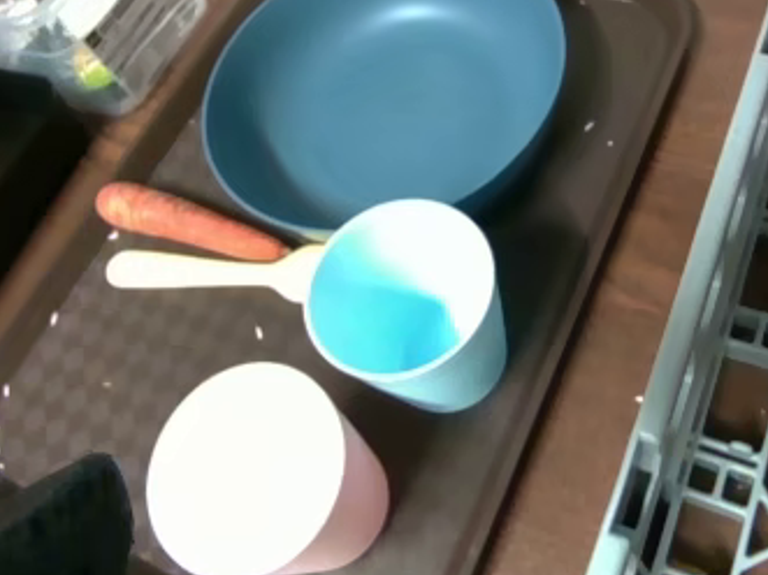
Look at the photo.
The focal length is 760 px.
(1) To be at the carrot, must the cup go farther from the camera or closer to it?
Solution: farther
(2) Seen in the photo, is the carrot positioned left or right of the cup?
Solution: left
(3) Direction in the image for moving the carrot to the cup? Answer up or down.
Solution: down
